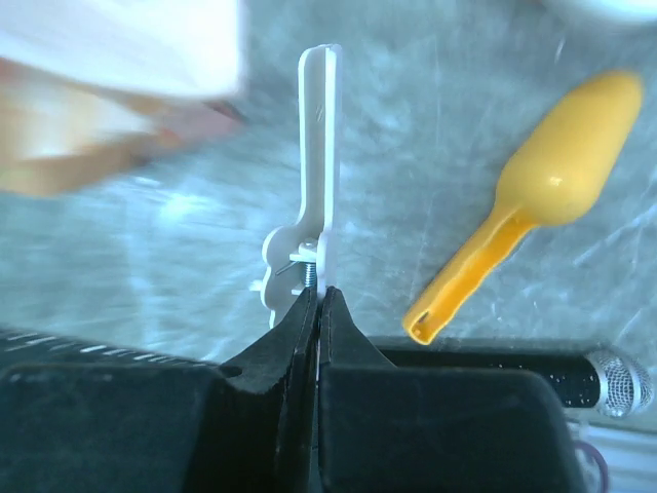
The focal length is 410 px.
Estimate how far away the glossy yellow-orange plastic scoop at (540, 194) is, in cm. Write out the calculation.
Real span ≈ 23.2 cm
Edges: (416, 341), (639, 79)
Span in the image = √((639 - 416)² + (341 - 79)²) = 344 px
Distance from the camera = focal length · real span / span in the image = 410 · 23.2 / 344 = 27.7 cm
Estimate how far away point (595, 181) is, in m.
0.25
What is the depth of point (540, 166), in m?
0.26
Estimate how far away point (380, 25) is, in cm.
25.5
